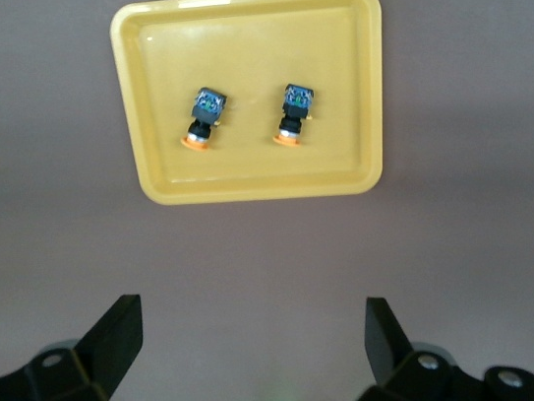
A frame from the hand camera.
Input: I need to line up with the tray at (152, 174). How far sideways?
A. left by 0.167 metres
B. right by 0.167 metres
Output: A. left by 0.167 metres
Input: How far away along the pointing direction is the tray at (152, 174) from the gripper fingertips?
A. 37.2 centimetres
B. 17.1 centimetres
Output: A. 37.2 centimetres
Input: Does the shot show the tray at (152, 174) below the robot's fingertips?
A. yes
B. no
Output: B. no
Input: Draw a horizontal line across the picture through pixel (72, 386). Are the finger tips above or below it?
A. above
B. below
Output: A. above
